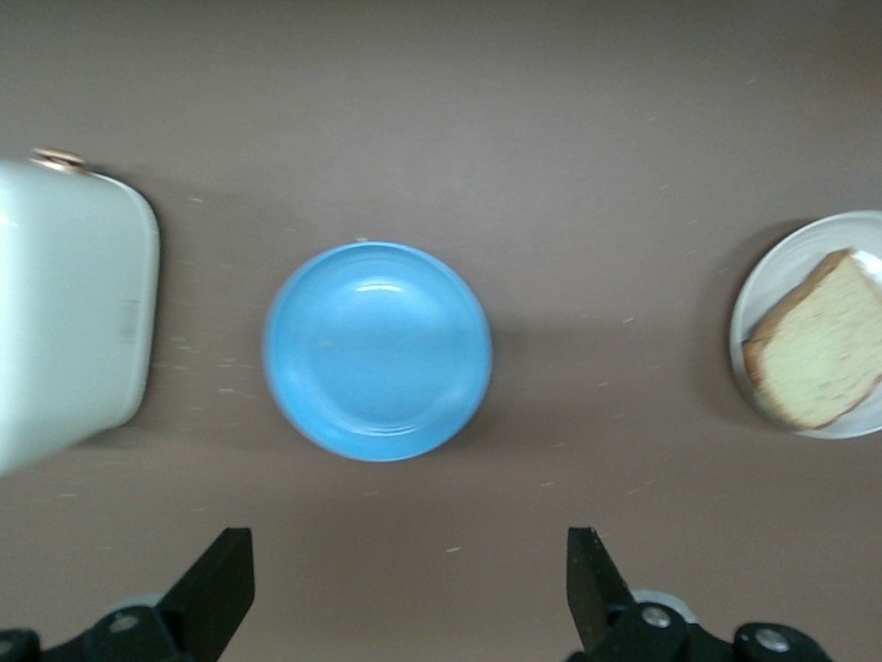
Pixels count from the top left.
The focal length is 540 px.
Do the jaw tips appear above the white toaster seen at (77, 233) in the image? No
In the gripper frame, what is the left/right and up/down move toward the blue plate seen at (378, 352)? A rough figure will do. Left 5cm; up 2cm
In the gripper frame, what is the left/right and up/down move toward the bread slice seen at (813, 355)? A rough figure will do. Right 33cm; up 2cm
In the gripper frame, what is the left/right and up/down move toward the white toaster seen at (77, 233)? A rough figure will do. Left 25cm; up 12cm
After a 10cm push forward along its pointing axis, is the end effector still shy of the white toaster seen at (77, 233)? Yes
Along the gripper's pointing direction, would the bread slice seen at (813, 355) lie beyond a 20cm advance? Yes
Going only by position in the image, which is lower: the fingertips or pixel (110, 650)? Pixel (110, 650)
